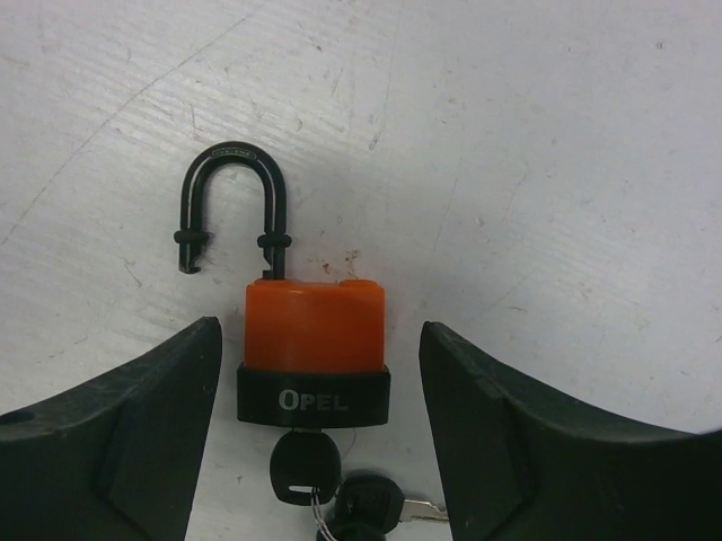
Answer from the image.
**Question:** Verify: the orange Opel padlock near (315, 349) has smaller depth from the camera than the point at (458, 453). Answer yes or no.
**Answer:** no

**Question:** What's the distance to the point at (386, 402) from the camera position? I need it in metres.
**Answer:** around 0.148 m

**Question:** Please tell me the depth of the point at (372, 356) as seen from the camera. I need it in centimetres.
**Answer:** around 14.6 cm

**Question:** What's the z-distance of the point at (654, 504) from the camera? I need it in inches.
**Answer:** around 2.0 in

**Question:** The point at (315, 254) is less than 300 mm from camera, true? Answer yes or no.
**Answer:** yes

